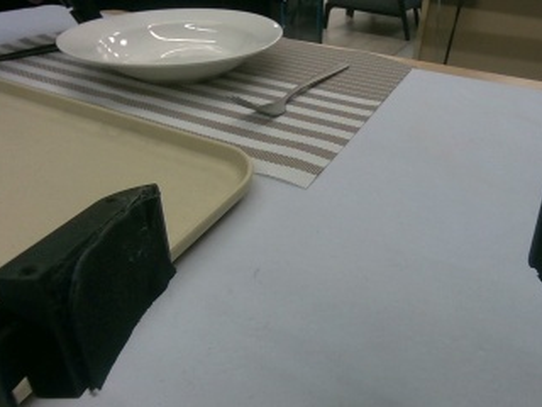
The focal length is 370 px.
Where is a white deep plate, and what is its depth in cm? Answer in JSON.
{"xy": [182, 44], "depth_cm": 42.7}
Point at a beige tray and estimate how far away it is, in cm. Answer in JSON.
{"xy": [58, 151], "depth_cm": 24.9}
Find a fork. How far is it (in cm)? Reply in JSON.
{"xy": [271, 109], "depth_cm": 31.6}
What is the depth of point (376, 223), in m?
0.207
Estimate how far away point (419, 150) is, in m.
0.272
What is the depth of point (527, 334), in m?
0.152
